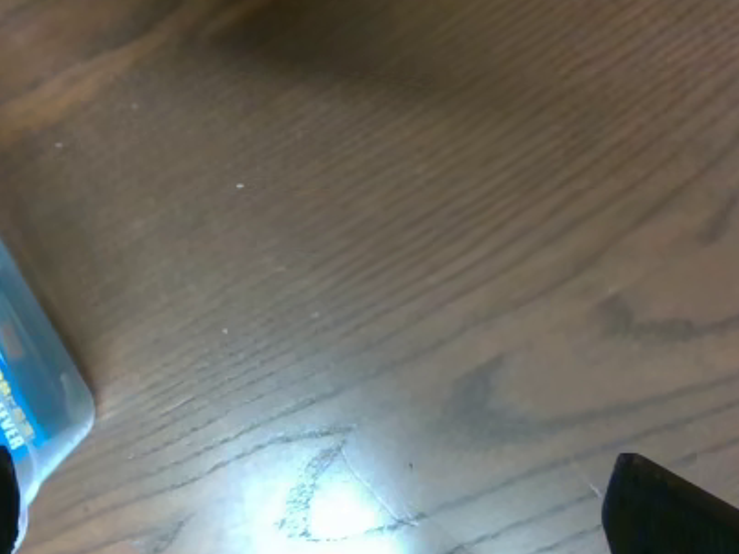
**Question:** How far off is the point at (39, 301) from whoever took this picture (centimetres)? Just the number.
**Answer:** 24.8

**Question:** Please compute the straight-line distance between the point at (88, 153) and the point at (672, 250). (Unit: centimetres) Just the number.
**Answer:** 25.3

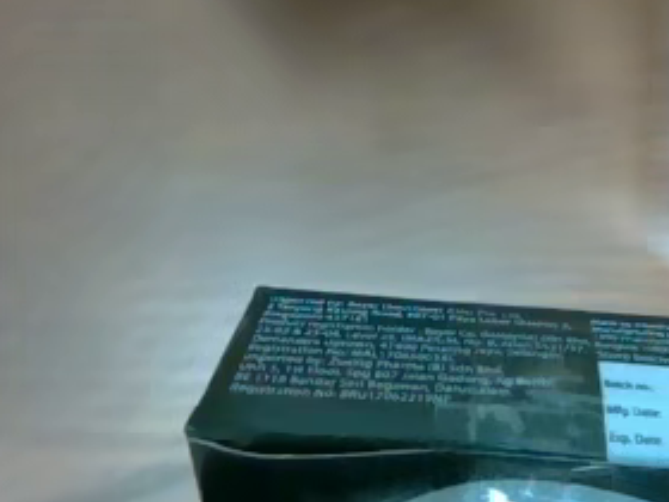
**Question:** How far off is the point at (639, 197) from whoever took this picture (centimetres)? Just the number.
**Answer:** 23.4

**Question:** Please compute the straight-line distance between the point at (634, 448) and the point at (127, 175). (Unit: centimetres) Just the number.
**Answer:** 19.2

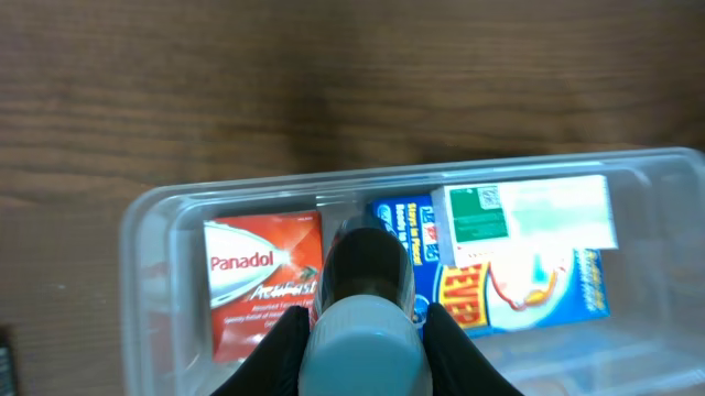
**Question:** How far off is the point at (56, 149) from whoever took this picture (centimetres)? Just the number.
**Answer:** 23.4

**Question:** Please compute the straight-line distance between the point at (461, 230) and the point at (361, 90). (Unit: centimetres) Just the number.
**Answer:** 13.1

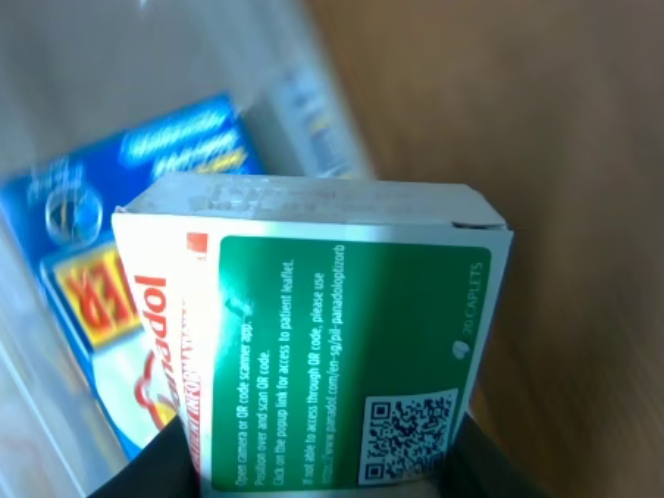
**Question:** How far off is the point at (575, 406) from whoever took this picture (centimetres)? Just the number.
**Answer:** 29.3

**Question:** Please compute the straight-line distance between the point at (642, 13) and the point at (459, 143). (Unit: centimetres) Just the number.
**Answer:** 16.2

